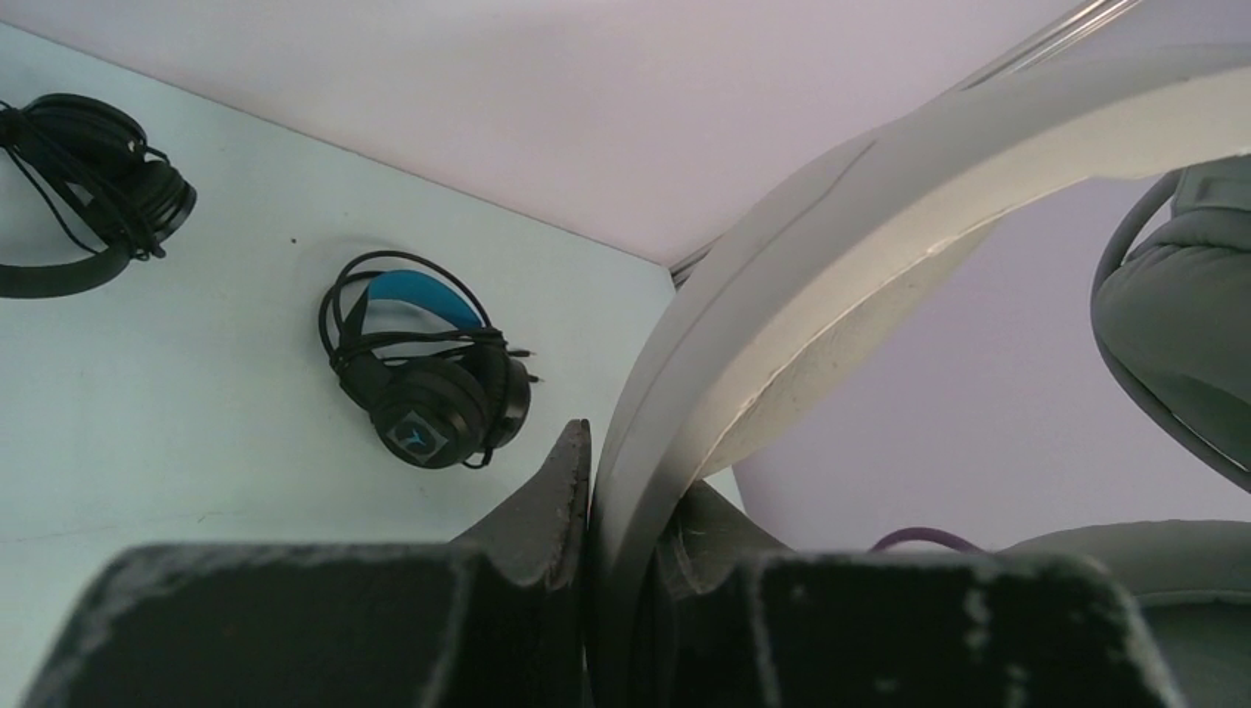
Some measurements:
Q1. If the straddled ear cup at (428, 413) shifted slightly left in the frame, would the horizontal distance between the straddled ear cup and the earcup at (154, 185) shrink?
A1. Yes

Q2. Which direction of camera yaw, left or right, would bring the earcup closer to the middle of the image?
A2. Left

